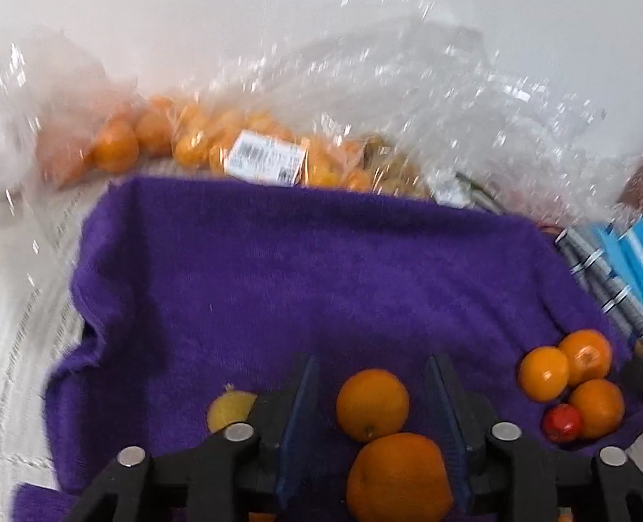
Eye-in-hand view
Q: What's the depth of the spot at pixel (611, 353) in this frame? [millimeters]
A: 195
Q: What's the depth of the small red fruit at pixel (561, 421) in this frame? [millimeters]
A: 160
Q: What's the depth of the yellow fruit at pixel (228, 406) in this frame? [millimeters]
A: 125
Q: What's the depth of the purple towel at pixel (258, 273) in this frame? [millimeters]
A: 213
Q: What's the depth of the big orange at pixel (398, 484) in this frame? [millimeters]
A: 105
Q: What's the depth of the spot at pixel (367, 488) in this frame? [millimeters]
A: 108
